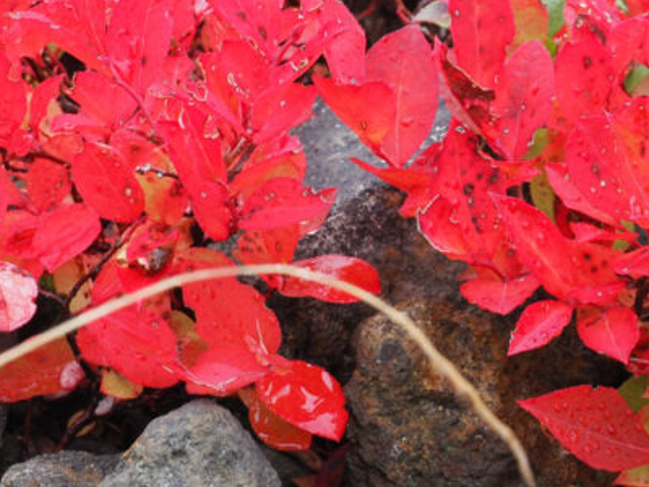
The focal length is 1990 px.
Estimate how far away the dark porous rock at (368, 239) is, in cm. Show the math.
Edge pixels: (313, 112), (455, 296)
Real span ≈ 5.8 cm
Apparent span = √((455 - 313)² + (296 - 112)²) = 232 px
Depth = focal length · real span / apparent span = 1990 · 5.8 / 232 = 49.8 cm
